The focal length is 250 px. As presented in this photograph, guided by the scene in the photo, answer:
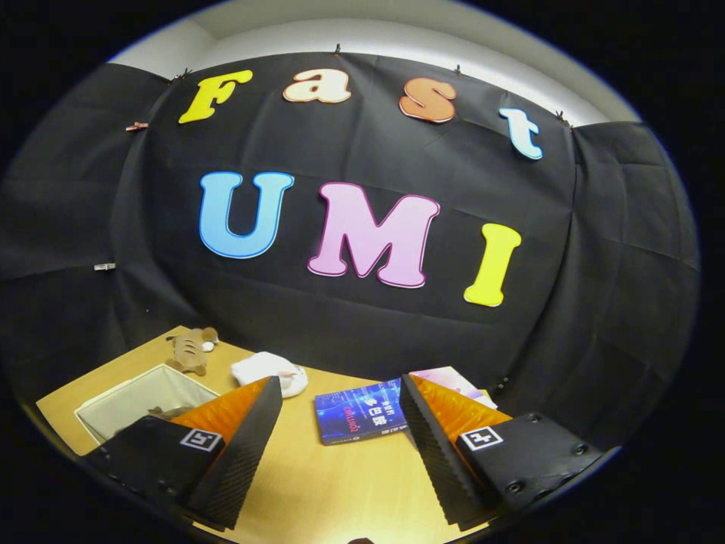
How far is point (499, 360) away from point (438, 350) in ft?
1.008

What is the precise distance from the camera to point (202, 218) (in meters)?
0.712

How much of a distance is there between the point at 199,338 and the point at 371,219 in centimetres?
69.1

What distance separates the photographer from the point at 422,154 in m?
0.679

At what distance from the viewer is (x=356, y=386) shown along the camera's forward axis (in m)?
0.641

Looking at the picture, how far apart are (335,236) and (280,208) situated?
0.650 ft

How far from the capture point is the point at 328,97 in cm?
64.3

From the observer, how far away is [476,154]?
67.6cm

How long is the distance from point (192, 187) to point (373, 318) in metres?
0.836

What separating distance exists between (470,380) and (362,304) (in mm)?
588

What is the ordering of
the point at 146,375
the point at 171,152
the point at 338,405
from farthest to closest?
the point at 171,152 > the point at 338,405 > the point at 146,375

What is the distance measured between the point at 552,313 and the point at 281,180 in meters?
1.129

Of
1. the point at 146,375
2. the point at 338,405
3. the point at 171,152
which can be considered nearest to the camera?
the point at 146,375

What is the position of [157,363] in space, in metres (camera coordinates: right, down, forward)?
(-0.624, 0.318, 0.512)

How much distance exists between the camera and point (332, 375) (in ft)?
2.236

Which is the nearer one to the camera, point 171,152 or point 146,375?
point 146,375

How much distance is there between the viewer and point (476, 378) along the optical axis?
33.14 inches

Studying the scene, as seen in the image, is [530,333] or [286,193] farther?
[530,333]

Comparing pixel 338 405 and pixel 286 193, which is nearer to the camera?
pixel 338 405

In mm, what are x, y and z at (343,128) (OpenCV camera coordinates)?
(-51, -523, 663)

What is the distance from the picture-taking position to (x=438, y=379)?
592mm

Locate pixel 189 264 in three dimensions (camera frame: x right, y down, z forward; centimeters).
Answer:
(-62.9, -3.7, 75.1)

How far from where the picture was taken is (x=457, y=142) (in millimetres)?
670
